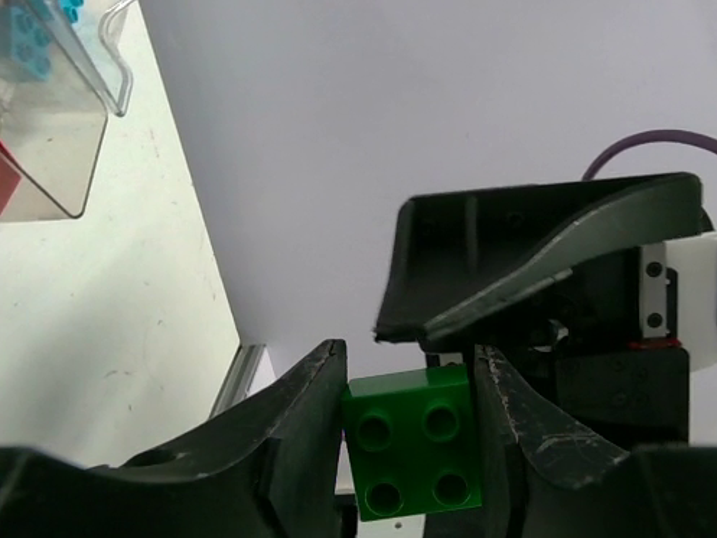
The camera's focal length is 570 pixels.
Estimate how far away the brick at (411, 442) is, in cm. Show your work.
Real size ≈ 3.4 cm
Edges: (402, 373), (422, 513)
Apparent size = √((422 - 402)² + (513 - 373)²) = 141 px
Depth = focal length · real size / apparent size = 570 · 3.4 / 141 = 13.7 cm
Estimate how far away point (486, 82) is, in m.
0.596
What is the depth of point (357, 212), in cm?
66.7
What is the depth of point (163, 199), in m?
0.507
